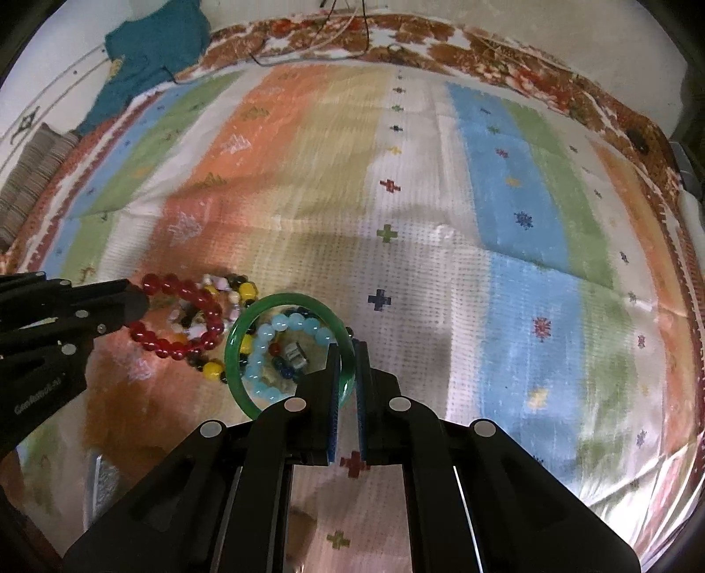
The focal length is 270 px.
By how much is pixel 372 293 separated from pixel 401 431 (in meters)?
0.131

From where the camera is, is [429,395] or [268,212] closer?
[429,395]

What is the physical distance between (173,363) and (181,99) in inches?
19.88

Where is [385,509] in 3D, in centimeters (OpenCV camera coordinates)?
(2.2, 14.2, 13.0)

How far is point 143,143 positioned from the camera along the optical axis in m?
0.298

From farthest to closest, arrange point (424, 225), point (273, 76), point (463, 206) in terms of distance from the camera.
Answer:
point (273, 76) > point (463, 206) > point (424, 225)

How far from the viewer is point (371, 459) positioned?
6.7 centimetres

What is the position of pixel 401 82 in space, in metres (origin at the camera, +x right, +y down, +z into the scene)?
(0.081, -0.338, 0.348)

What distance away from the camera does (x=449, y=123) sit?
11.69 inches

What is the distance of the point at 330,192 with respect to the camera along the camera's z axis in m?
0.234

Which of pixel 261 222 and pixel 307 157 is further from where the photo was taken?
pixel 307 157

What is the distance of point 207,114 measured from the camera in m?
0.311

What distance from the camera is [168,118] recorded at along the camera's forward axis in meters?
0.324

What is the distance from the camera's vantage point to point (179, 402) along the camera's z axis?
0.525 ft

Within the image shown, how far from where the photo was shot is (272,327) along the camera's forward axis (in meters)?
0.177

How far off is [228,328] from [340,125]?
0.847 feet

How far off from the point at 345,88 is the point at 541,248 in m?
0.346
